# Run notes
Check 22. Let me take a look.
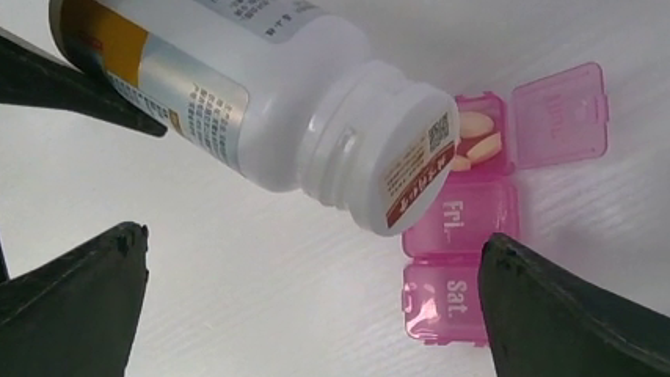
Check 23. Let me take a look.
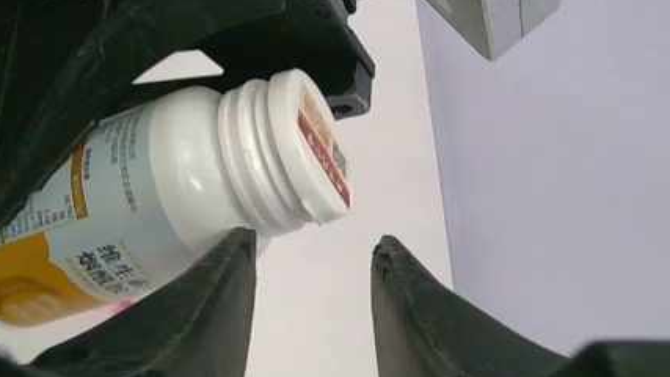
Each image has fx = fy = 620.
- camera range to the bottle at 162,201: 0.143m.
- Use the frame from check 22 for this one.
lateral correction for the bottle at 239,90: Left.
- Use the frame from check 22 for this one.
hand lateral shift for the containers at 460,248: Right 0.050m.
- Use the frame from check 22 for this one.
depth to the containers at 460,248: 0.210m.
